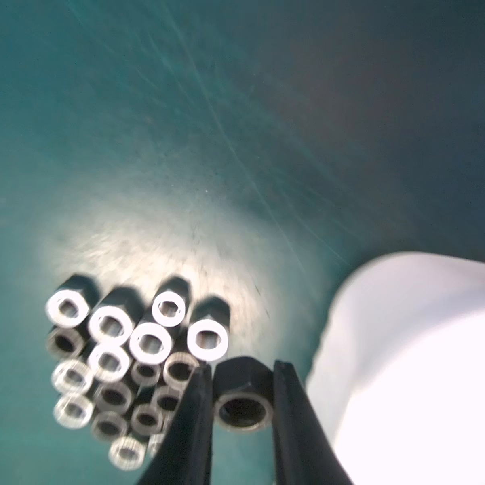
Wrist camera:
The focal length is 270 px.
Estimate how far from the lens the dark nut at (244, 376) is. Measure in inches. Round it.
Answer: 3 in
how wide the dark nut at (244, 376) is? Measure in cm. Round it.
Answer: 2 cm
